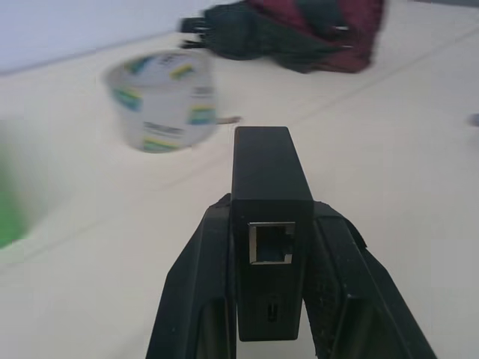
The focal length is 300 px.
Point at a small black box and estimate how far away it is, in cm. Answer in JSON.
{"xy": [272, 198], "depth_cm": 6.9}
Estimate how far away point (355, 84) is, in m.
0.336
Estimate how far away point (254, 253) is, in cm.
7.5
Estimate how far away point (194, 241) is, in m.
0.072
